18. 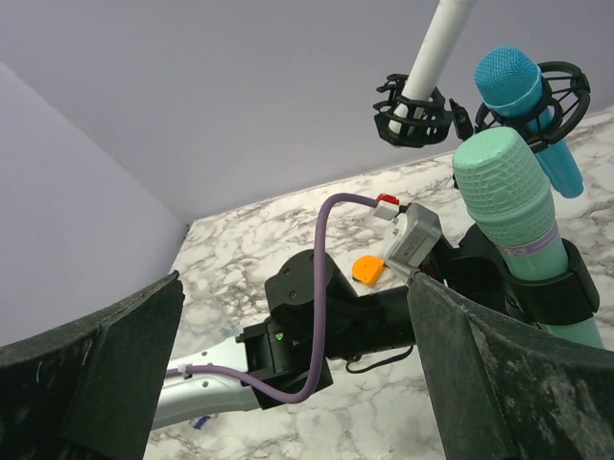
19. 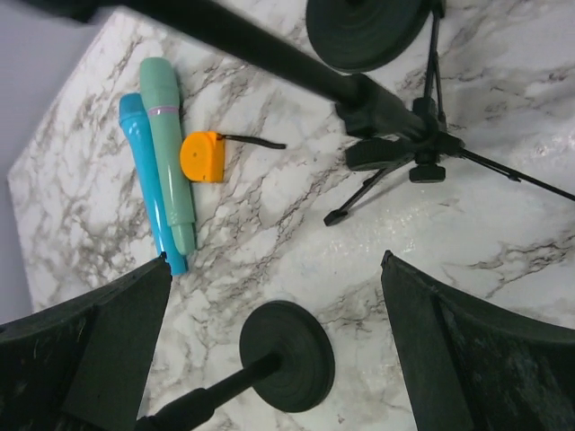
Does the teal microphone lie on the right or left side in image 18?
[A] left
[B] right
[B]
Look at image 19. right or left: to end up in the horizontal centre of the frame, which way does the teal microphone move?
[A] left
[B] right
[B]
